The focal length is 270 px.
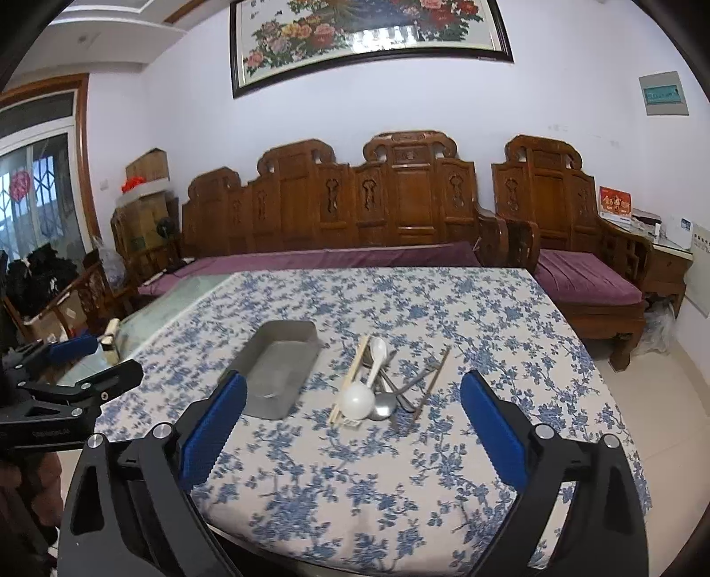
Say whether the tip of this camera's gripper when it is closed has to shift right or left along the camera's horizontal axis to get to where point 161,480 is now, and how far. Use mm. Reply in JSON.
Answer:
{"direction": "left", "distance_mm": 53}

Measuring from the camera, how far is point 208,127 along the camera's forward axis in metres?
1.523

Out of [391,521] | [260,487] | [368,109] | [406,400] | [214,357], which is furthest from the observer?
[368,109]

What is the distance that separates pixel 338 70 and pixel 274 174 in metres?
0.784

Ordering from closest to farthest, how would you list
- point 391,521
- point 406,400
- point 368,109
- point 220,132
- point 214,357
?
point 391,521
point 406,400
point 214,357
point 368,109
point 220,132

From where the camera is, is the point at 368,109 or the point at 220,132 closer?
the point at 368,109

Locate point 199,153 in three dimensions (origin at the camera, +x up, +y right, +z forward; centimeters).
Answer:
(112.2, -118.0, 163.4)

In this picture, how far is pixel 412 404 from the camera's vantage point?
38.4cm

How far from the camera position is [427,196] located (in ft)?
4.492

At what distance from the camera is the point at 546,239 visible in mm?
1225

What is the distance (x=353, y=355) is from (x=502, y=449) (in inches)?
17.37

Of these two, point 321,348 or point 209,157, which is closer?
point 321,348

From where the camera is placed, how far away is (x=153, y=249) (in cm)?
159.3

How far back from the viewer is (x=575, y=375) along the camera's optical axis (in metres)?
0.354

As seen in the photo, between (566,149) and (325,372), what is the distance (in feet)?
5.590

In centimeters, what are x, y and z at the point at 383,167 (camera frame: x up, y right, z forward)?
(73.3, 16.6, 139.4)

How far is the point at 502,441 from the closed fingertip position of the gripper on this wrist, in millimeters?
75

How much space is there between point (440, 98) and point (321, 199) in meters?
0.930

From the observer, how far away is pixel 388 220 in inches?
57.12

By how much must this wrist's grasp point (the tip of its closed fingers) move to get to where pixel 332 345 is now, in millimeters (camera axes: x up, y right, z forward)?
(-56, -43, 416)

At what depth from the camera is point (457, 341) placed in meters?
0.503

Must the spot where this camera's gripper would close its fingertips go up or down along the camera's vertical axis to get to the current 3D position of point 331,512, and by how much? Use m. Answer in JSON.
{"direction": "down", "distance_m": 0.207}

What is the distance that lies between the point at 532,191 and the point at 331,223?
118.1 centimetres

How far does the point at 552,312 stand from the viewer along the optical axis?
1.756 feet

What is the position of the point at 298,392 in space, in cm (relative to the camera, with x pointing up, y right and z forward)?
(-15.4, -9.1, 42.9)

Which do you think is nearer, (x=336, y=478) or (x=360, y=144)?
(x=336, y=478)

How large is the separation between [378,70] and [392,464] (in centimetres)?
174.9
